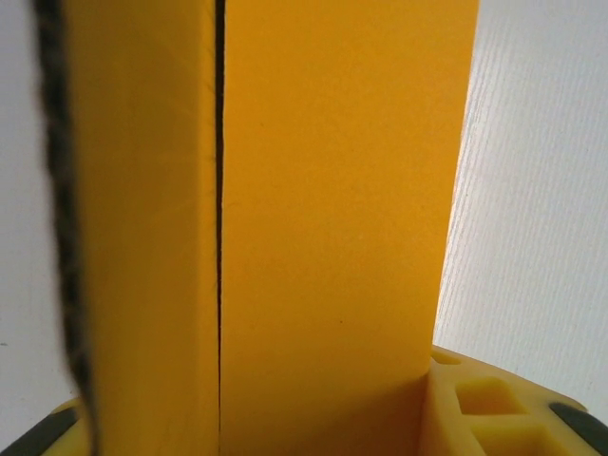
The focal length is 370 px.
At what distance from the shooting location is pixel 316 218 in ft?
0.205

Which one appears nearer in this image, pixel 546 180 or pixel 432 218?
pixel 432 218

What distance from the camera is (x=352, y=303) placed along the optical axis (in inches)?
2.60

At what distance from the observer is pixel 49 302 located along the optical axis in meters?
0.156

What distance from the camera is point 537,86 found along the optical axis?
0.554 ft

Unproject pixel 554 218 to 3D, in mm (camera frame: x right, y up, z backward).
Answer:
(125, 5, -181)

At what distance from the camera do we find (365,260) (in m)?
0.065

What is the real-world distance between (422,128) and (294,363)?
4.7cm

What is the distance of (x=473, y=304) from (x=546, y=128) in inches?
3.55

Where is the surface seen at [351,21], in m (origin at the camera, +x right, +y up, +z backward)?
(0.008, 0.031, -0.056)

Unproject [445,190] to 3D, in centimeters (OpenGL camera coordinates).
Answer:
(2.5, 0.7, -6.5)

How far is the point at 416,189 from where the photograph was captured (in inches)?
2.51

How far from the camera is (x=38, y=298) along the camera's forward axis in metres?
0.155

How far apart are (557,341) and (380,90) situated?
0.199 m

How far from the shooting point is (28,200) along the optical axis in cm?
14.9

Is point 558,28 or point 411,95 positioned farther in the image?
point 558,28

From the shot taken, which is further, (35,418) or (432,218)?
(35,418)

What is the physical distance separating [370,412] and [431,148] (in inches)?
1.98

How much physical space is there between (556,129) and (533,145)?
0.013m

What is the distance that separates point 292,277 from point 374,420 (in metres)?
0.034

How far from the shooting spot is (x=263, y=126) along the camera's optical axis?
5.9cm
